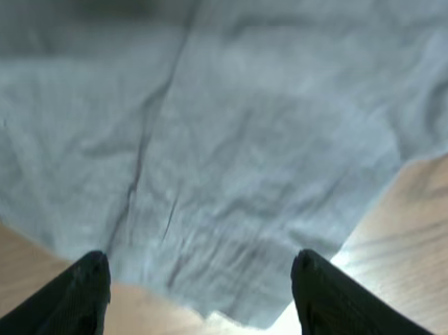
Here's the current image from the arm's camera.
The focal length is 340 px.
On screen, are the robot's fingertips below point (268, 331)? No.
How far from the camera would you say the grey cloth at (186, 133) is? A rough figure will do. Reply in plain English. The range from the camera to the grey cloth is 199 mm.
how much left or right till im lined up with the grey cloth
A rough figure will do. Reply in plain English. Laterally, the grey cloth lies away from the gripper tips by 9 mm to the left.
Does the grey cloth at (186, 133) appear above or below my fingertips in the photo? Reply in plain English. The grey cloth at (186, 133) appears above the fingertips in the photo.
